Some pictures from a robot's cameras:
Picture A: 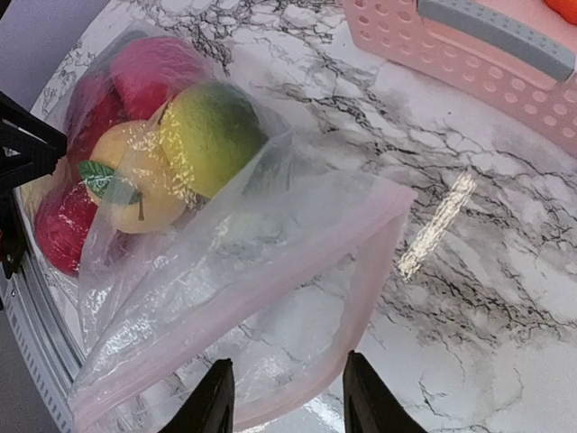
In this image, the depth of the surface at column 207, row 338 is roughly 6 inches.
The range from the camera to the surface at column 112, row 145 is 6 inches.
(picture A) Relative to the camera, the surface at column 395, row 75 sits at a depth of 8 inches.
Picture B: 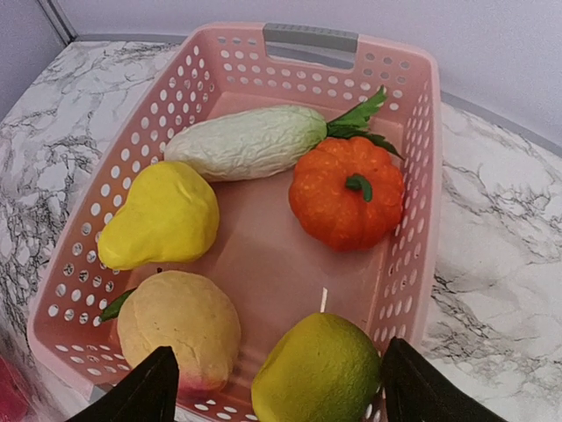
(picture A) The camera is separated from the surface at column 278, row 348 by 7 inches.
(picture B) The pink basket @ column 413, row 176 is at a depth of 8 inches.
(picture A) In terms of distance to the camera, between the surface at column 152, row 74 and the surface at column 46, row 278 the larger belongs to the surface at column 46, row 278.
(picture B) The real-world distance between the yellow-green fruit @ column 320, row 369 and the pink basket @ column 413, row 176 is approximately 6 inches.
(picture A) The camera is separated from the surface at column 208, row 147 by 6 inches.
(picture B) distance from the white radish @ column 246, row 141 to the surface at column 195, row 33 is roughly 5 inches
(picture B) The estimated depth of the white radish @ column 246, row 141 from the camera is 9 inches.
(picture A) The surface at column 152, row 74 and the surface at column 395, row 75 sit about 7 inches from each other.
